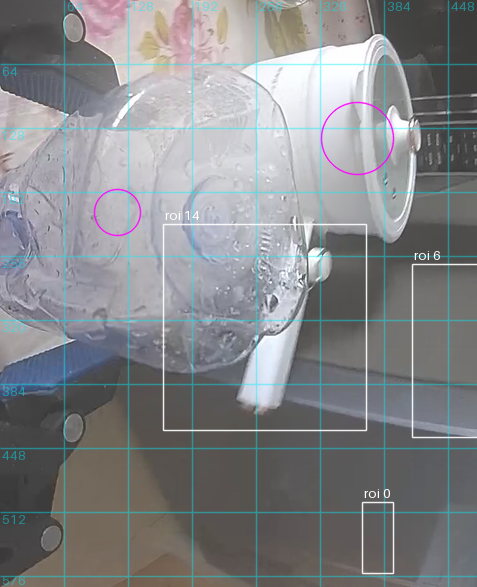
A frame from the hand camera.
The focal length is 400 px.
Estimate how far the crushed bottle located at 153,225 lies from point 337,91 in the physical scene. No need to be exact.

About 313 millimetres

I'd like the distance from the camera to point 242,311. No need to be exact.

About 94 millimetres

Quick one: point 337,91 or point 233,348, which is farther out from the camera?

Point 337,91

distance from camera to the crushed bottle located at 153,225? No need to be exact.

About 82 millimetres

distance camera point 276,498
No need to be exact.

About 546 millimetres

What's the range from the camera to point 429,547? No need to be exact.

About 416 millimetres

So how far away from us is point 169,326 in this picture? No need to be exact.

About 87 millimetres

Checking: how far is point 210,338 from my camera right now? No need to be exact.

About 92 millimetres

